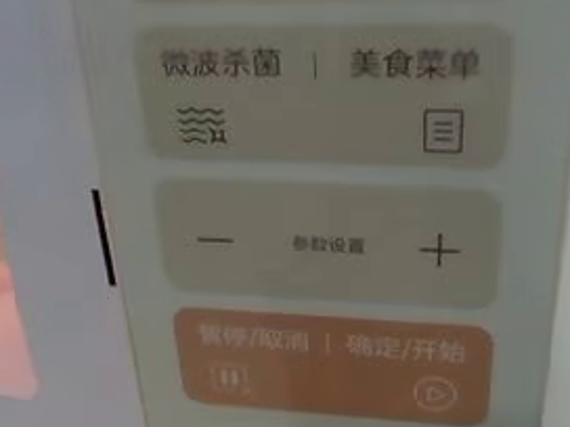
| the button at column 275, row 241 estimated length | 2.3in. |
